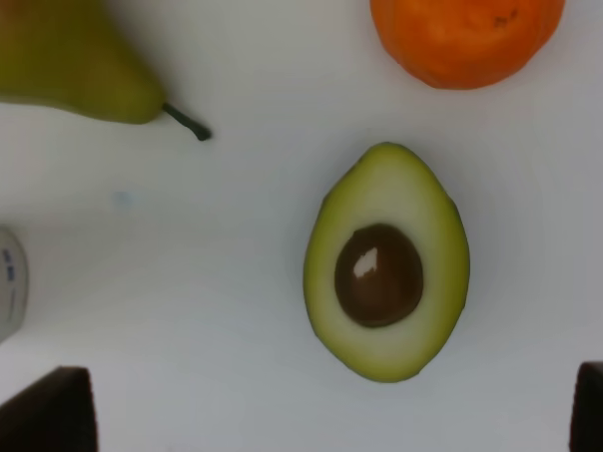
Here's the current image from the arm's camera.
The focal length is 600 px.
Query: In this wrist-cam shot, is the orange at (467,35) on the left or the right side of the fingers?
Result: right
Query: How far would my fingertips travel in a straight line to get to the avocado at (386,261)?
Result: 11.2 cm
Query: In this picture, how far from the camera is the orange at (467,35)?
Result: 22.1 cm
